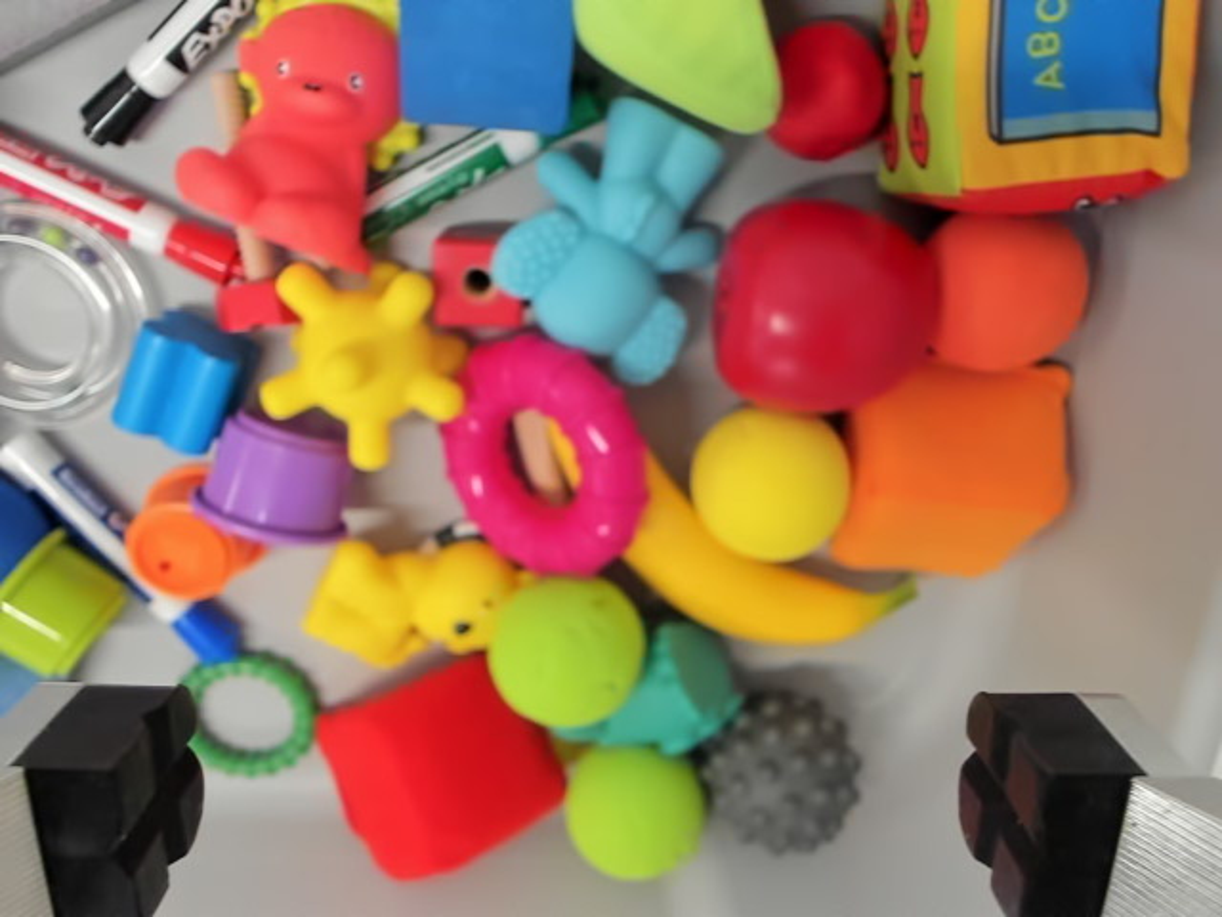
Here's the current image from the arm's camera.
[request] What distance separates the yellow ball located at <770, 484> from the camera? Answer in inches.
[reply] Depth: 14 in.
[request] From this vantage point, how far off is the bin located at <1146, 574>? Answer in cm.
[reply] I'd say 34 cm.
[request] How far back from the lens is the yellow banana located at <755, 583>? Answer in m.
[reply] Close to 0.39 m.
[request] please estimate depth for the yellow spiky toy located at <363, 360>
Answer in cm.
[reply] It's roughly 34 cm from the lens.
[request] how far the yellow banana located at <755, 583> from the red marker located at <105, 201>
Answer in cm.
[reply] Looks like 28 cm.
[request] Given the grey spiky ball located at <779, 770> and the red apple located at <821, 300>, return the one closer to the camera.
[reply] Going with the red apple.
